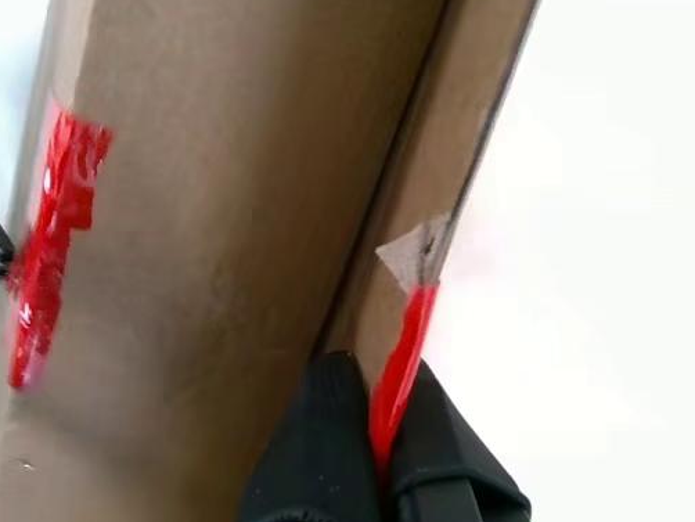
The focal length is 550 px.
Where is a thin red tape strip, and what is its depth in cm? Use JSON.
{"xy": [78, 143], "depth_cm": 7.8}
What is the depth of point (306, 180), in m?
0.104
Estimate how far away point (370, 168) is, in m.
0.110
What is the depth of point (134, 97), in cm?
7.8
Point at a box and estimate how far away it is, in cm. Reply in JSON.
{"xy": [295, 126], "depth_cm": 9.8}
